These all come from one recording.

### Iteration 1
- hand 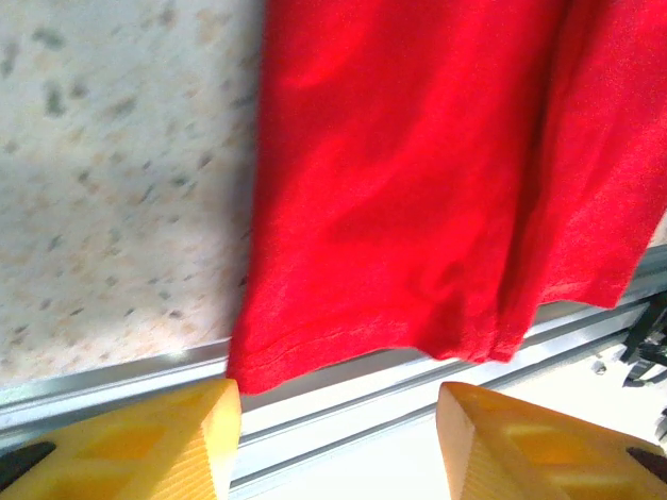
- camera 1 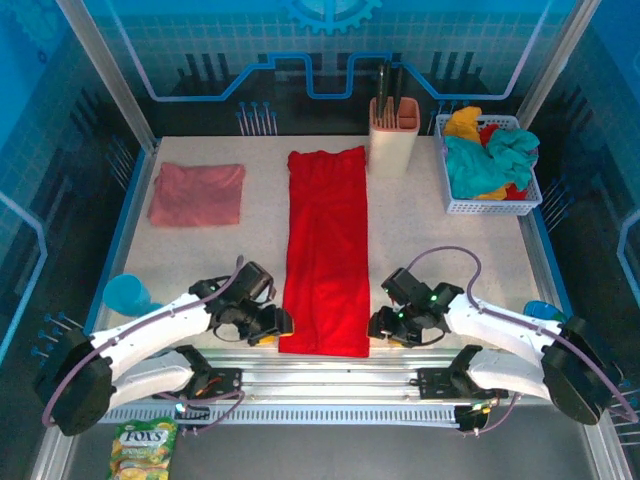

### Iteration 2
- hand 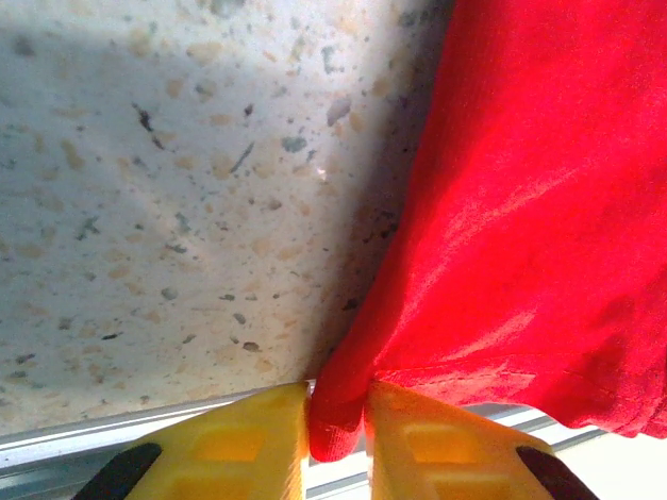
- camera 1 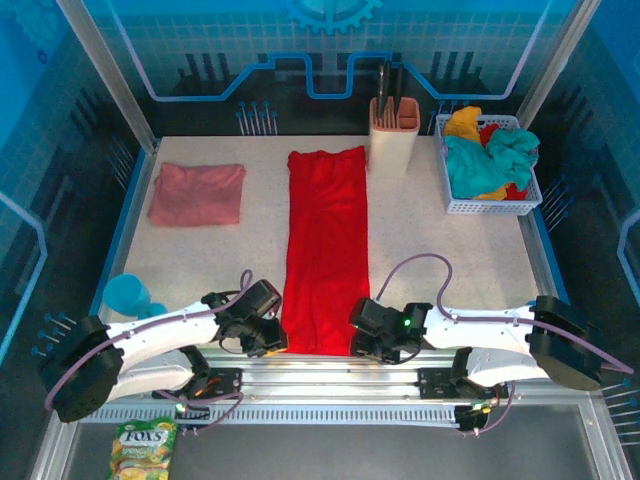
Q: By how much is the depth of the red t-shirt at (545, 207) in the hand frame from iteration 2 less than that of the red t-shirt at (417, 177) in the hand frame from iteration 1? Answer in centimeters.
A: 4.0cm
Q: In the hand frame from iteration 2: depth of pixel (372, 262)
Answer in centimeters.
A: 7.6cm
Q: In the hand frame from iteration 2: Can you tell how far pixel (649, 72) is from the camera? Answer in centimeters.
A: 6.6cm
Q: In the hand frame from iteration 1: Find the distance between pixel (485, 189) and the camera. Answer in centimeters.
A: 13.3cm
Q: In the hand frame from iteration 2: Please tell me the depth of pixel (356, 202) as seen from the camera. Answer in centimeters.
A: 6.7cm
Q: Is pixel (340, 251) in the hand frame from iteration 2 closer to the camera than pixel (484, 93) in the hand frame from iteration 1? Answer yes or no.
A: yes
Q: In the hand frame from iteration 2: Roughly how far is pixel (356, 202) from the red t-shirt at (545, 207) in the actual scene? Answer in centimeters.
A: 3.8cm
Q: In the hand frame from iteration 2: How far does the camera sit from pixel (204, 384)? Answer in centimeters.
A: 7.8cm
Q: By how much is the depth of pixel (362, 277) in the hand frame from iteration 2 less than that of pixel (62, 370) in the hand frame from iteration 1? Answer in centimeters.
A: 2.7cm
